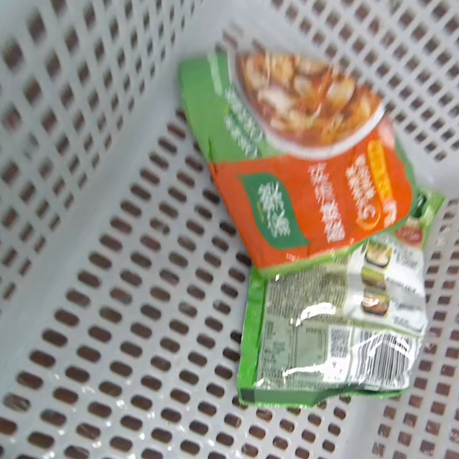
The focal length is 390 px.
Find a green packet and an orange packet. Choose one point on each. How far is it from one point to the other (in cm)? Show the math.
Green packet: at (329, 333), depth: about 22.1 cm
Orange packet: at (305, 183), depth: about 22.3 cm
Offset in the image plane: about 8.2 cm
Depth offset = 22.3 - 22.1 = 0.2 cm
Straight-line distance = sqrt(offset in the image plane^2 + depth offset^2) = sqrt(8.2^2 + 0.2^2) = 8.2 cm
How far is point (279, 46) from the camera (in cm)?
24.3
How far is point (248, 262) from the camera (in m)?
0.223
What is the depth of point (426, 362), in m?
0.237
